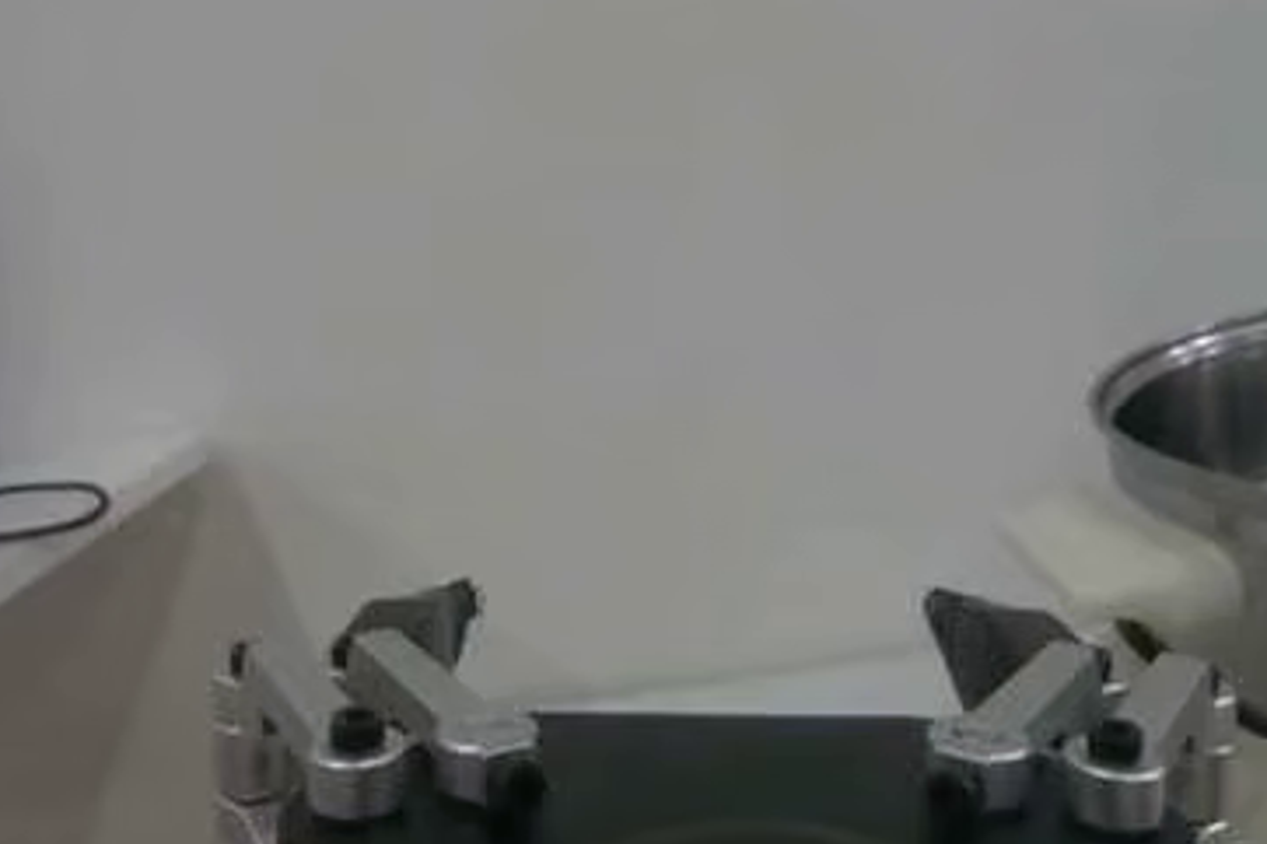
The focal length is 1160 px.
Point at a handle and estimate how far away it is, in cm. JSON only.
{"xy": [1125, 565], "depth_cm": 33.9}
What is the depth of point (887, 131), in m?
0.668
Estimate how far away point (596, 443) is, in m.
0.704
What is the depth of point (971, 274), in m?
0.673
